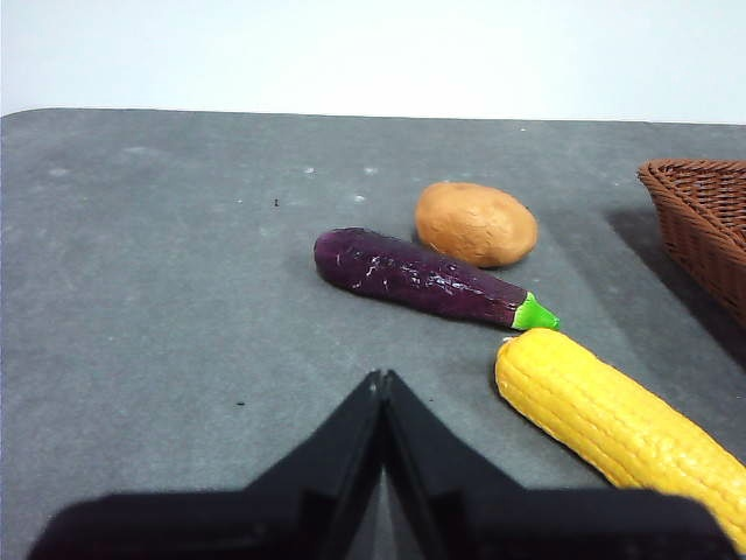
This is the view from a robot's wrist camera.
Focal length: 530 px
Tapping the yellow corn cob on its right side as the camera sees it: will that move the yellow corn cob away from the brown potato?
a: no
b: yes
a: no
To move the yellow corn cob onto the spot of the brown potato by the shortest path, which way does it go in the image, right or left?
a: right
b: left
b: left
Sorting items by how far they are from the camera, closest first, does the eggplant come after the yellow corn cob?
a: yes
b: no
a: yes
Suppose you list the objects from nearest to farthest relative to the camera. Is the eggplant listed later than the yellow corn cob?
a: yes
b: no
a: yes
